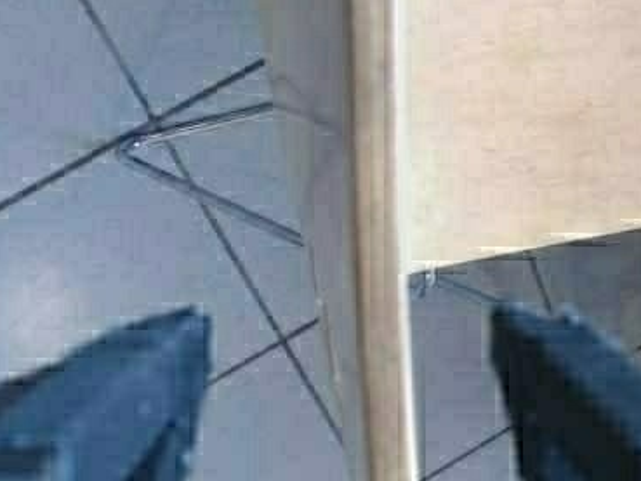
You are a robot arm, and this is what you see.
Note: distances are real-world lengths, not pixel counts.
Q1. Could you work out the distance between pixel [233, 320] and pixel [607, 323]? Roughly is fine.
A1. Approximately 42 centimeters

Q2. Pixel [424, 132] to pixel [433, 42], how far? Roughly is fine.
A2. Approximately 6 centimeters

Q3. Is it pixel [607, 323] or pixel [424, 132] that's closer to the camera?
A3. Pixel [424, 132]

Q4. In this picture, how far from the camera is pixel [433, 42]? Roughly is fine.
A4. Approximately 69 centimeters

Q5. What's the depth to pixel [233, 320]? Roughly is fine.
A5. Approximately 120 centimeters

